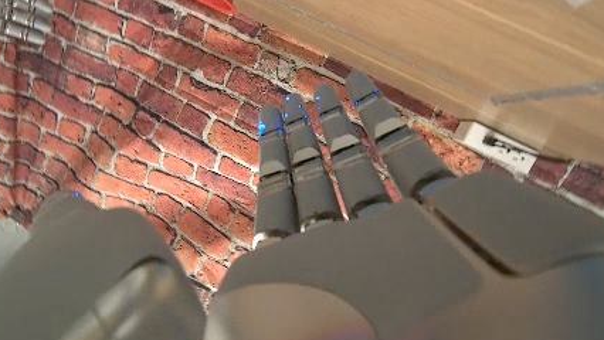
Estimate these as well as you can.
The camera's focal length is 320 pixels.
the white power block depth value - 68.1 cm
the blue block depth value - blue block not visible
pixel column 406, row 0 observed depth - 30.5 cm
